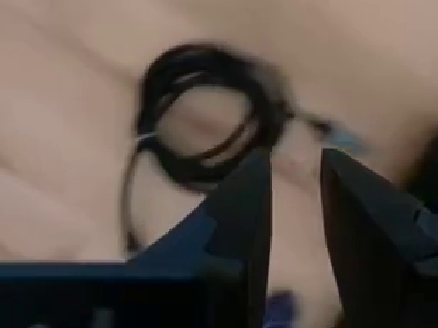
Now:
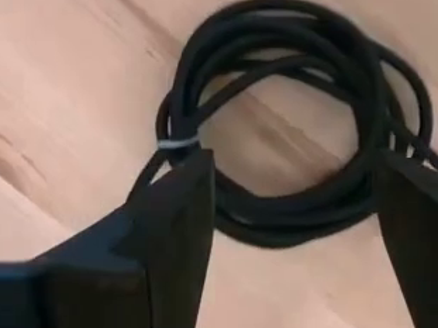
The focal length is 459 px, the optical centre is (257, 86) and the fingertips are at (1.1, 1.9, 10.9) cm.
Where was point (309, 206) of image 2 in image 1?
[224, 160]
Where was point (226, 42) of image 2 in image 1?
[161, 75]
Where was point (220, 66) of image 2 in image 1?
[162, 91]
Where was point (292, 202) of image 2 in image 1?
[212, 159]
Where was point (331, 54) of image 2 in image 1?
[222, 69]
